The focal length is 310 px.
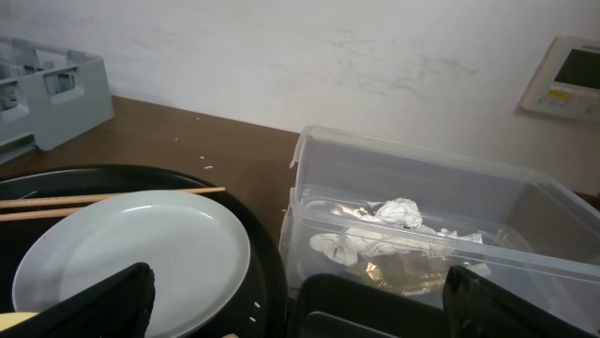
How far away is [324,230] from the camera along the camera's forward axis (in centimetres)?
25.1

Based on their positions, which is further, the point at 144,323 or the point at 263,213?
the point at 263,213

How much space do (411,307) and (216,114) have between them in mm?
516

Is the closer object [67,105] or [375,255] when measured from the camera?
[375,255]

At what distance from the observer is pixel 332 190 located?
17.04 inches

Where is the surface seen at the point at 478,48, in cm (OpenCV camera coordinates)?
(30.8, -20.3, 51.2)

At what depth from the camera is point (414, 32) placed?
51.4 cm

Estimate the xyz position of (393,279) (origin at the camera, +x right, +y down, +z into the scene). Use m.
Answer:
(0.088, 0.102, 0.277)

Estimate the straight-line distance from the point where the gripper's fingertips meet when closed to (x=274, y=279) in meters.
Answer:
0.203

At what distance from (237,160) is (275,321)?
0.294 m

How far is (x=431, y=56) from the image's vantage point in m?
0.529

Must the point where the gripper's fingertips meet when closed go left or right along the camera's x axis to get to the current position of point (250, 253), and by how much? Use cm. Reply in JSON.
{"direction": "left", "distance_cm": 4.8}

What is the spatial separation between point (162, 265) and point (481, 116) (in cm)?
58.2

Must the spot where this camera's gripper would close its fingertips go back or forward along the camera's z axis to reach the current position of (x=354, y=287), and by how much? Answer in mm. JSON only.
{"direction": "forward", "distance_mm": 169}

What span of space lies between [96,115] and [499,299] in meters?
0.597

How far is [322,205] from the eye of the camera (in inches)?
16.31

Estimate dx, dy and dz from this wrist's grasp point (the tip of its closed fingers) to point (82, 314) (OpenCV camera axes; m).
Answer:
(-0.046, -0.003, -0.030)

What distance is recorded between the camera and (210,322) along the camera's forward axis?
25.0cm

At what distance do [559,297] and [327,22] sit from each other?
0.483 meters

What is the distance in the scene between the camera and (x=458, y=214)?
17.01 inches

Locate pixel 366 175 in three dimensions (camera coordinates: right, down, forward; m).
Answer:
(0.093, 0.010, 0.413)

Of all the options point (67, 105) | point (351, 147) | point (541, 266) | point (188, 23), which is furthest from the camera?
point (188, 23)

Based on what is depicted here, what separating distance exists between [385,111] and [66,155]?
53.1 centimetres

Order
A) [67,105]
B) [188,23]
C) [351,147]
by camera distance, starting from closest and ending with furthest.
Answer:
[351,147] < [67,105] < [188,23]

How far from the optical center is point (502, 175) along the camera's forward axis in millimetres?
395

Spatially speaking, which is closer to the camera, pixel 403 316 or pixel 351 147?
pixel 403 316

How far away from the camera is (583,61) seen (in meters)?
0.494
